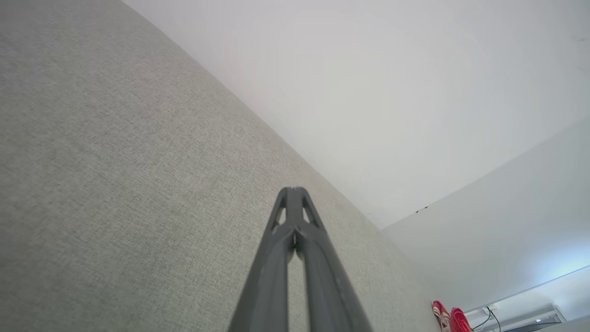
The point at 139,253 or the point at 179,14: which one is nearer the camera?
The point at 139,253.

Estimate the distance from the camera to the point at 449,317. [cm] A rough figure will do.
About 50 centimeters.

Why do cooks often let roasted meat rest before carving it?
So it keeps more of its juices.

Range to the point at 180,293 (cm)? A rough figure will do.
About 16 centimeters.

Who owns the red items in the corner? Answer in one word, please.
Unknown

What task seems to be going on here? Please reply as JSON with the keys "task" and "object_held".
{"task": "unclear; the gripper is over a bare grey surface", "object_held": null}

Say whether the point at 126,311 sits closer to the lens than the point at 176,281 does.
Yes.

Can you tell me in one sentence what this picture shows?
A tilted view past a grey gripper shows a wide, plain grey textured surface beside a white wall, with some red items and a dark cable in the lower right corner.

